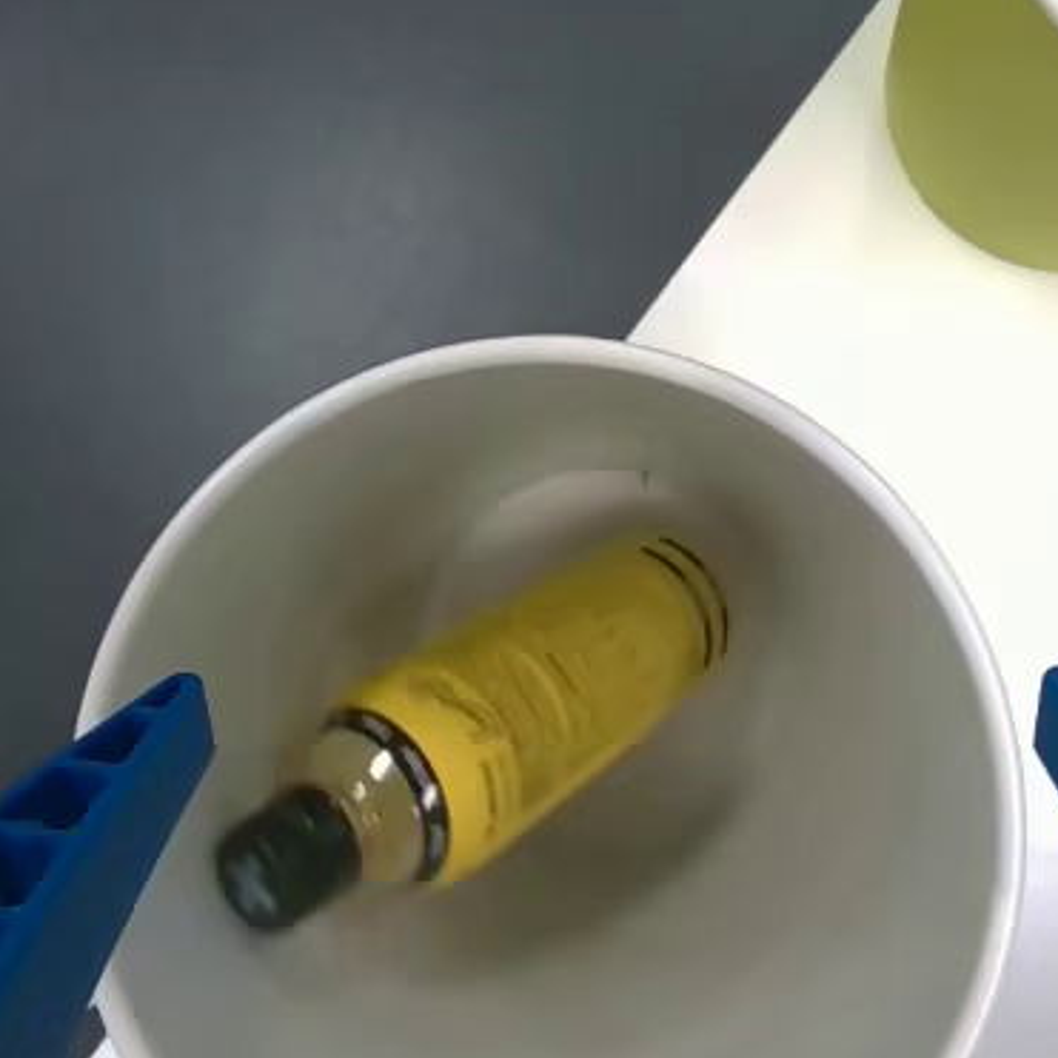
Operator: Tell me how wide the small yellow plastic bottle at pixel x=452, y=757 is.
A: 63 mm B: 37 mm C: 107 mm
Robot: A
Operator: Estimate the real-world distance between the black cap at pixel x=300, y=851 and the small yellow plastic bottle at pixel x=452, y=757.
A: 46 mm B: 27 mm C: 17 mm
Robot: A
